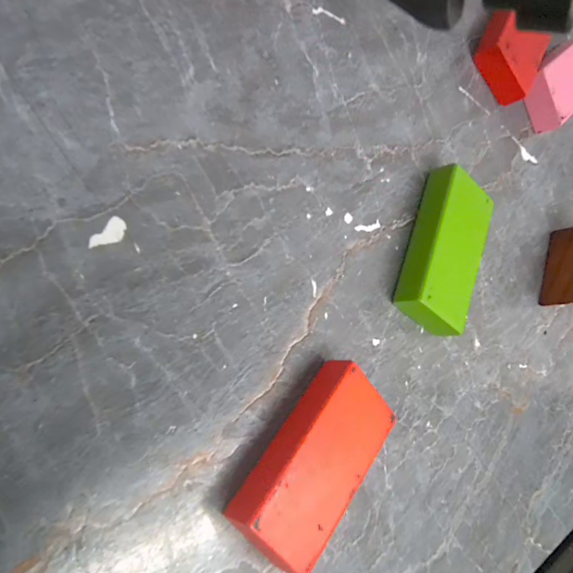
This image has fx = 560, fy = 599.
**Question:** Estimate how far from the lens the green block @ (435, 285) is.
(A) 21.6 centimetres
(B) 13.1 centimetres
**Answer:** A

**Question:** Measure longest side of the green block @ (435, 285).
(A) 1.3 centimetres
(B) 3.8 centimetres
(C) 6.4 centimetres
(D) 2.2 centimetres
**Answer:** C

